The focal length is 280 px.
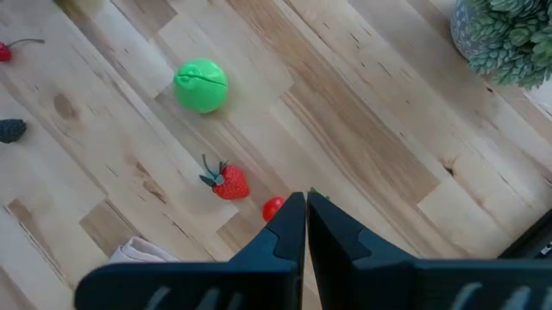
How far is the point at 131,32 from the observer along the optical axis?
0.944ft

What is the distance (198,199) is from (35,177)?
0.173 m

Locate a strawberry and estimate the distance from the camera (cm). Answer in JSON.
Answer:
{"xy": [228, 182], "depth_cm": 25.8}

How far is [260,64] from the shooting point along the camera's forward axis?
0.282 m

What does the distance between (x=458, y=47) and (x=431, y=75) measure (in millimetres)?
33

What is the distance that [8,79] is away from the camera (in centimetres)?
29.1

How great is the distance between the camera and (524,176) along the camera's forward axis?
0.269 metres

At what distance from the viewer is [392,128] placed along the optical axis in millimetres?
275

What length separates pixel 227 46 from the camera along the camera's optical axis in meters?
0.284

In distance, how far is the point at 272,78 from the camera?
11.06 inches

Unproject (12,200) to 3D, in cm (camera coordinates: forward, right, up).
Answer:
(28.5, -27.7, -4.6)

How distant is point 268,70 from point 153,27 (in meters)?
0.129

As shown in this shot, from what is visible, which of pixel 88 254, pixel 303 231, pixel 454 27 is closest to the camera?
pixel 303 231

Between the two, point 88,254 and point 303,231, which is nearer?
point 303,231

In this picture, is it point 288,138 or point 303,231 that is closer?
point 303,231

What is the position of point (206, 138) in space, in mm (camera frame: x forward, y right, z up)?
(281, -75, 18)

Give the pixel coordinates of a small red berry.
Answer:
(273,207)

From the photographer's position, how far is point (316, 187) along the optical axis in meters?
0.276

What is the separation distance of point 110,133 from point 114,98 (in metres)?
0.037
